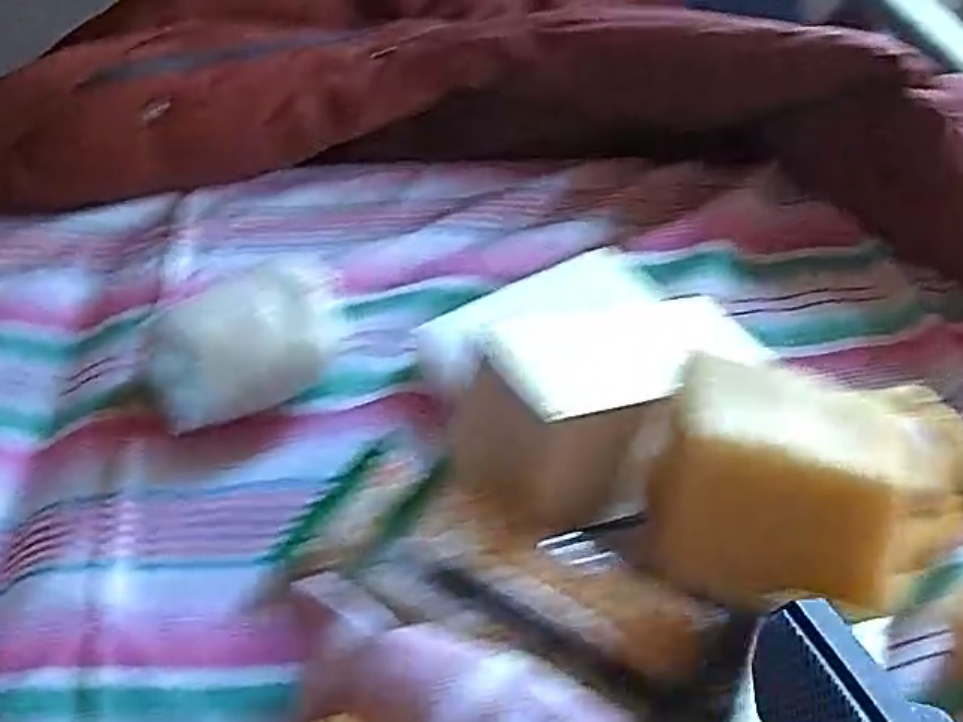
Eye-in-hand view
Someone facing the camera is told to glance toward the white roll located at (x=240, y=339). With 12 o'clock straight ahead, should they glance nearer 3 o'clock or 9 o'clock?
3 o'clock

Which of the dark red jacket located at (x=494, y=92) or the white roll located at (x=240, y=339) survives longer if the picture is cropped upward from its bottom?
the dark red jacket

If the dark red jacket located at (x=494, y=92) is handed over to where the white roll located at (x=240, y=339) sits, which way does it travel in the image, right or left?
left

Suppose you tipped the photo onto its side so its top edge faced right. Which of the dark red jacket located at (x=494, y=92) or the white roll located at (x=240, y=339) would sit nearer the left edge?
the white roll

